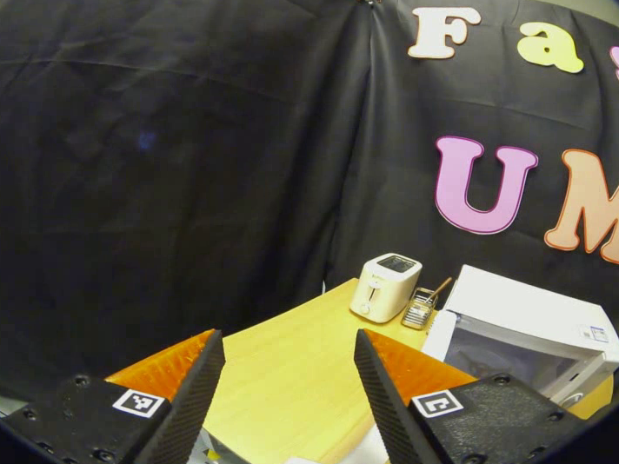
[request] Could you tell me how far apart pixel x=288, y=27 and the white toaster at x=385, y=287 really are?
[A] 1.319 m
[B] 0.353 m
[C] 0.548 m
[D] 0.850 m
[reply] D
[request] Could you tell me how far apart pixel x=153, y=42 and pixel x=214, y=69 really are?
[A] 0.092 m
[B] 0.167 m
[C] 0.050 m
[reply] B
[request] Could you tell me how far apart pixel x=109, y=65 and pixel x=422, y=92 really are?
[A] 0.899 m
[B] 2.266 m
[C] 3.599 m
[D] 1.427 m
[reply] A
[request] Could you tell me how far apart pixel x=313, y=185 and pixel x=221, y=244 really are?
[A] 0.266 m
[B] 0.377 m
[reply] B
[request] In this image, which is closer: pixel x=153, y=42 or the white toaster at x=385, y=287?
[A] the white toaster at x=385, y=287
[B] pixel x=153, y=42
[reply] B
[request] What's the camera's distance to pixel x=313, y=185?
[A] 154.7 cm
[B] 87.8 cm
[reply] B
